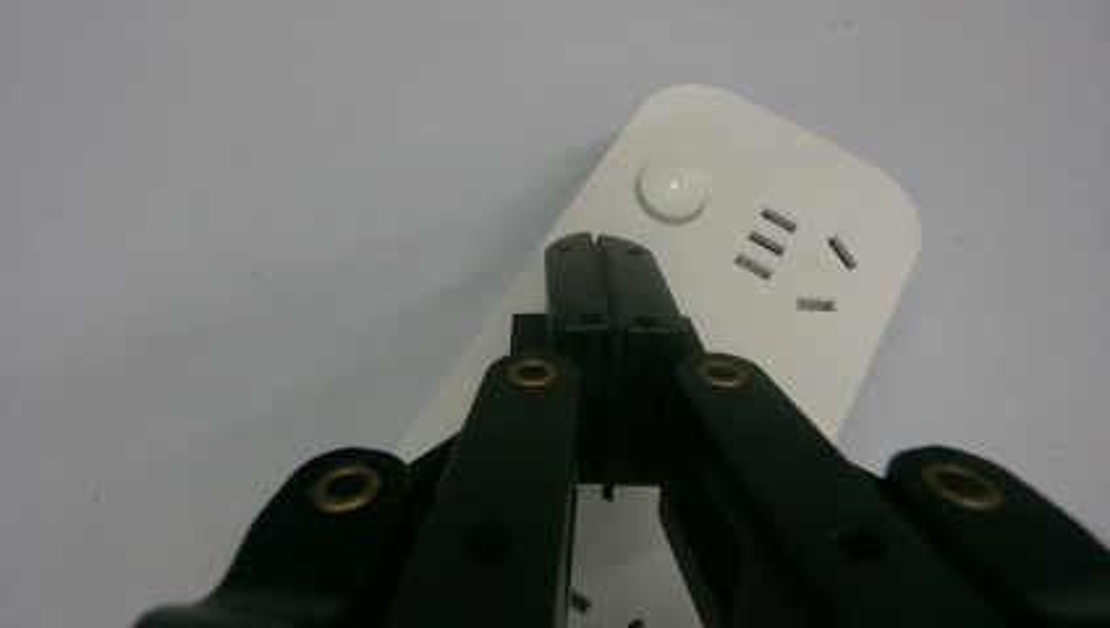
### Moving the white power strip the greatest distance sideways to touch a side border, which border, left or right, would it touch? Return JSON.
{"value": "left"}

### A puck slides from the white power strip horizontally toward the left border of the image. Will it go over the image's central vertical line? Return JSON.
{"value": "yes"}

